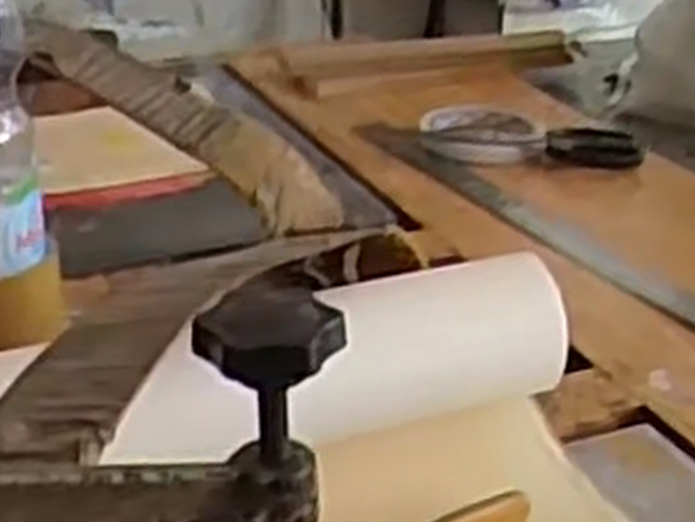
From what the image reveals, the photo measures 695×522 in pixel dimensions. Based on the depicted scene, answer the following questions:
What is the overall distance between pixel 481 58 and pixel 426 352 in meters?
0.701

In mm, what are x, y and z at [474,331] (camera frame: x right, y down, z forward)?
(58, 32, 640)

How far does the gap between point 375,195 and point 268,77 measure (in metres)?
0.303

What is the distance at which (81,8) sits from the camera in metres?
1.744

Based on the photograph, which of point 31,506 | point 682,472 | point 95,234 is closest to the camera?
point 31,506

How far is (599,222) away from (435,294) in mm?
377

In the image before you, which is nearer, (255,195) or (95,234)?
(255,195)

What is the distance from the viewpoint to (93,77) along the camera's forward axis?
0.818 meters

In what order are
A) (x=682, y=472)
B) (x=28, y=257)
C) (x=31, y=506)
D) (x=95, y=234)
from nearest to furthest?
1. (x=31, y=506)
2. (x=682, y=472)
3. (x=28, y=257)
4. (x=95, y=234)

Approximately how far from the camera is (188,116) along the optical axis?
0.805 meters

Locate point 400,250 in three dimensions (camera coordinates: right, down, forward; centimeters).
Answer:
(2.5, -0.5, 66.7)

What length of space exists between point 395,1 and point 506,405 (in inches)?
49.62

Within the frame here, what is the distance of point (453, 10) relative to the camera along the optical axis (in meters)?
1.837

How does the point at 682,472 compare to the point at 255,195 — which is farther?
the point at 255,195

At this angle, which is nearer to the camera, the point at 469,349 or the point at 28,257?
the point at 469,349

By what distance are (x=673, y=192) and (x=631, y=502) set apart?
16.76 inches

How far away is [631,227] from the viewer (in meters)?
0.978

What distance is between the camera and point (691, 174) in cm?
100.7

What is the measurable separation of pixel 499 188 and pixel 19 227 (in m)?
0.415

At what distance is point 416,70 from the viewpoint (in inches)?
49.17

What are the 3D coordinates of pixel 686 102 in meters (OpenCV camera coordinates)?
(0.278, -0.130, 1.139)

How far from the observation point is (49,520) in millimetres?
337

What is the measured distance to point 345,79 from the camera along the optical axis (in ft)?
4.000
